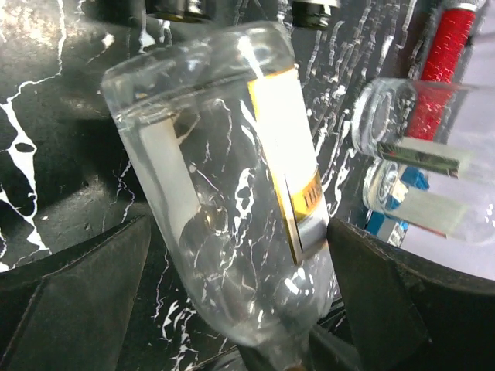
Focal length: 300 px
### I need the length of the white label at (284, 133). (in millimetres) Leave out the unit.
84

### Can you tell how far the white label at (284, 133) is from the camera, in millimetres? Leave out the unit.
123

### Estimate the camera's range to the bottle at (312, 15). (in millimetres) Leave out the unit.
178

